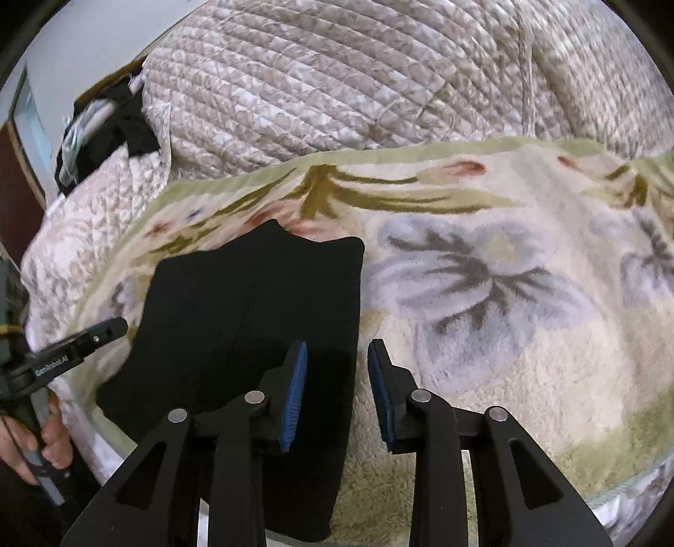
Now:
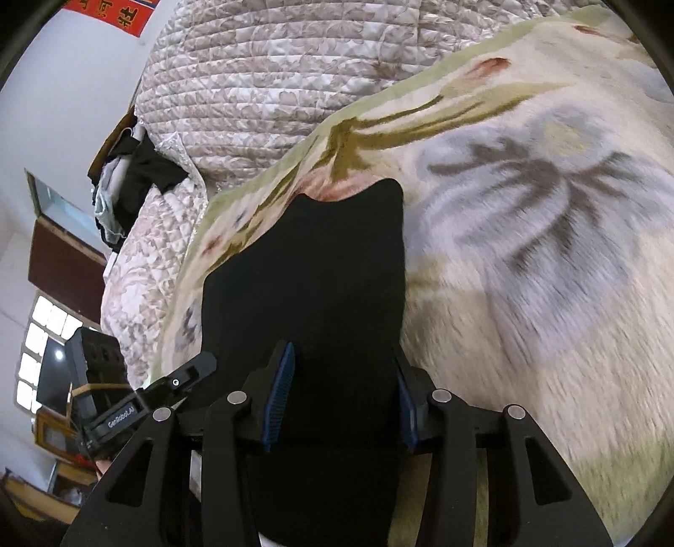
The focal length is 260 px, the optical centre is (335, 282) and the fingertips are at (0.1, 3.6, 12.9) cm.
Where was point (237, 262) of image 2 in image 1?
[202, 260]
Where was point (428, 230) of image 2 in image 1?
[377, 287]
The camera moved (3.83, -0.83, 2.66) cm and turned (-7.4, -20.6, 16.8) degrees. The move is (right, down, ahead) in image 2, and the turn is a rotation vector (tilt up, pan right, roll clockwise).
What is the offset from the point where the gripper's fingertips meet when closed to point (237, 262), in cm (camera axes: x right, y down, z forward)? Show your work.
Same point in image 1: (202, 260)
Lens distortion: too large to triangulate
Depth by eye: about 22.4 cm
Right of the camera: about -8.9 cm
Down from the camera: about -1.8 cm
Offset = (right, down, depth) - fingertips = (-8.9, -1.8, 22.4) - (0.1, 3.6, 12.9) = (-9.0, -5.4, 9.5) cm
If I closed now, would that point be between the fingertips? no
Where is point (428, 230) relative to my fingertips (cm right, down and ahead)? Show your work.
Same point in image 1: (377, 287)
Lens distortion: too large to triangulate
Depth by eye: about 13.6 cm
Right of the camera: about 5.2 cm
Down from the camera: about -2.9 cm
Offset = (right, down, depth) - fingertips = (5.2, -2.9, 13.6) - (0.1, 3.6, 12.9) = (5.1, -6.5, 0.7) cm
If I closed now, would that point be between the fingertips? no
